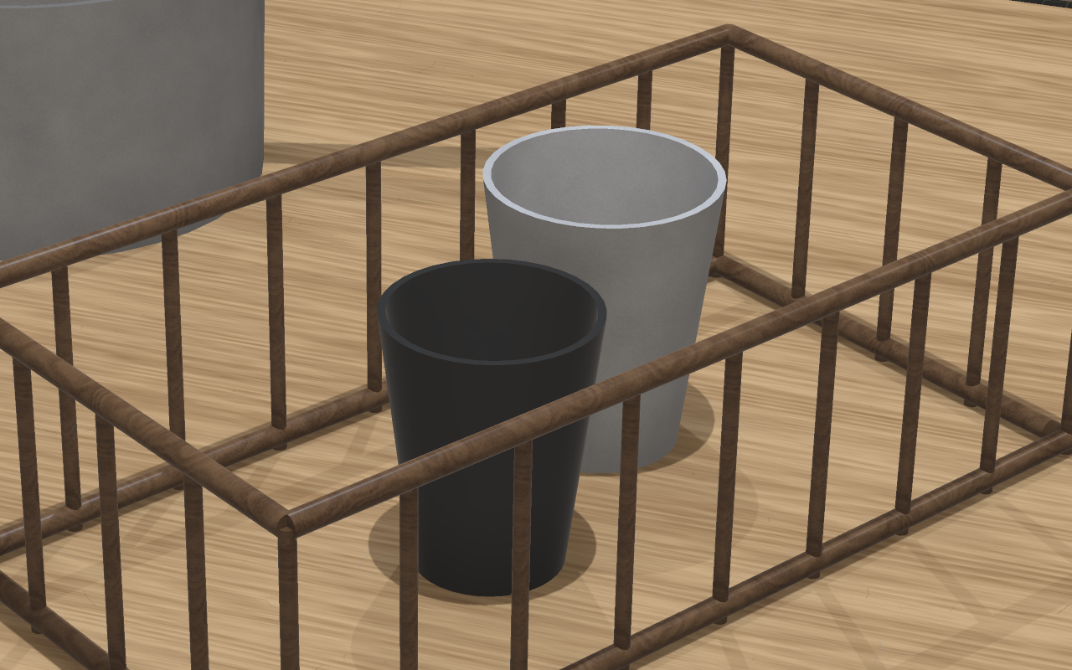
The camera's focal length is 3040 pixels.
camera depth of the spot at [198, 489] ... 0.923 metres
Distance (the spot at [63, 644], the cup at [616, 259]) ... 0.236 metres
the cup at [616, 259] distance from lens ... 1.079 metres
